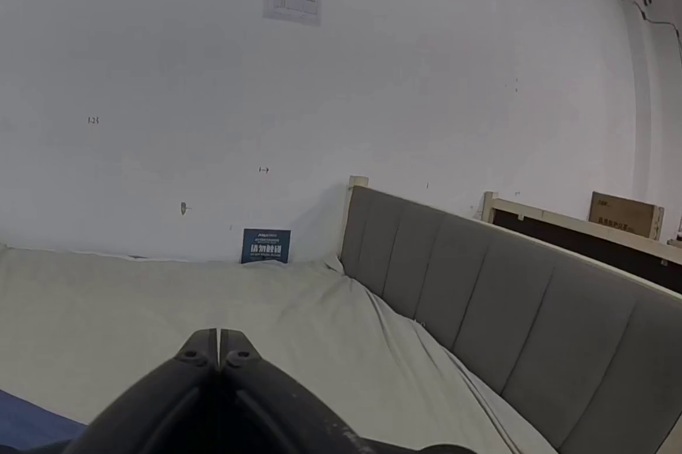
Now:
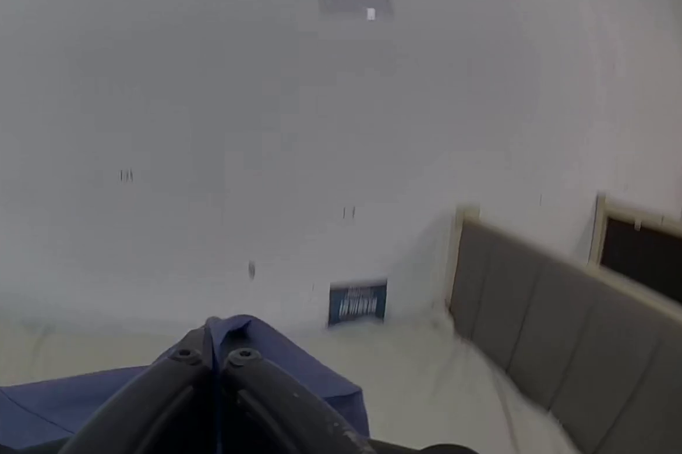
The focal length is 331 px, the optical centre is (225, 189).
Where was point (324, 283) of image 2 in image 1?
[239, 228]
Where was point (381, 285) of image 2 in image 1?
[285, 234]
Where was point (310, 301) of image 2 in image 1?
[227, 239]
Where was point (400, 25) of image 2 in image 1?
[323, 37]
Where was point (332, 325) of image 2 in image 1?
[244, 263]
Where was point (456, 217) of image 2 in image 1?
[348, 188]
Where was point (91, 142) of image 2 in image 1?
[67, 90]
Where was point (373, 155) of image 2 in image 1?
[286, 130]
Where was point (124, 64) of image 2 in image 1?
[105, 33]
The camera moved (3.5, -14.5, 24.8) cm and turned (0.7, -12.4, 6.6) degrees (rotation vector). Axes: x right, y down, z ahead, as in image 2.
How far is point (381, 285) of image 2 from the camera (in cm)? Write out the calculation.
In image 1: (285, 234)
Lens distortion: too large to triangulate
Depth by eye ≈ 87.9 cm
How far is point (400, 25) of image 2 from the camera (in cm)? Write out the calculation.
In image 1: (323, 37)
Lens distortion: too large to triangulate
Depth by eye ≈ 77.8 cm
